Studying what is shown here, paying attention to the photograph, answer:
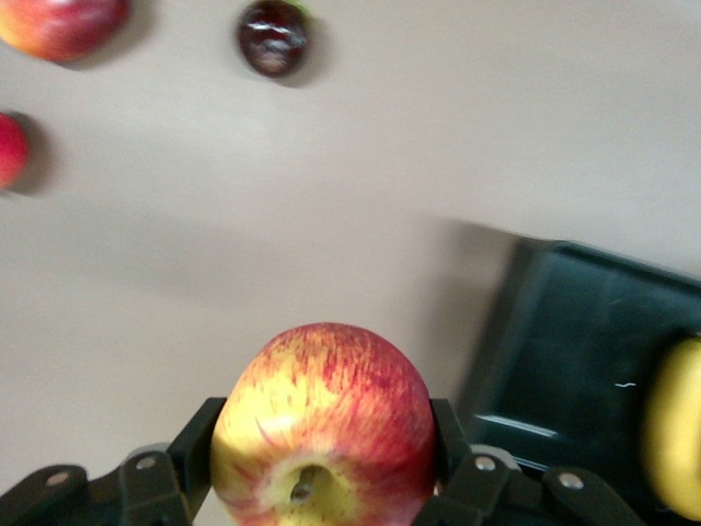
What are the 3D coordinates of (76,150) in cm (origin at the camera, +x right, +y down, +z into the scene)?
(-27.2, -11.4, 41.2)

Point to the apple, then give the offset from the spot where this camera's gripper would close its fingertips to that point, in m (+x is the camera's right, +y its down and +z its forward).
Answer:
(324, 423), offset (0.003, -0.021, -0.053)

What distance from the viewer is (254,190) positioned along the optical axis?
1.328 feet

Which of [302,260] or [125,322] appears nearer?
[302,260]

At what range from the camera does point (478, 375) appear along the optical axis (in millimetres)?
388

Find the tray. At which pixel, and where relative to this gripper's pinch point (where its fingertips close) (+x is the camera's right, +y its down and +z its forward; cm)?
(570, 329), offset (21.6, -0.4, 23.7)

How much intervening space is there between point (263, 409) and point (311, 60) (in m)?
0.34

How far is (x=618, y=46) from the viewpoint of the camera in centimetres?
35.0

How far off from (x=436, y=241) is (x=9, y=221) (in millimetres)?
434

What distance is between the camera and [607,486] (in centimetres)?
10.1

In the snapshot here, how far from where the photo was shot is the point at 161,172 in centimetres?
40.9

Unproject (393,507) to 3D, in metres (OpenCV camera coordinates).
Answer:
(0.011, 0.065, 0.115)

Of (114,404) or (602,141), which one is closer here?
(602,141)

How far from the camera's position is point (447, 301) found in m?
0.41

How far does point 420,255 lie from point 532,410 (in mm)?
194

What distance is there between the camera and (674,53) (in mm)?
347

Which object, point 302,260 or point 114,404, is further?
point 114,404

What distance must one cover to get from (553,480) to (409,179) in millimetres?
315

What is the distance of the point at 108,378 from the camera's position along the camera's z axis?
1.511 ft
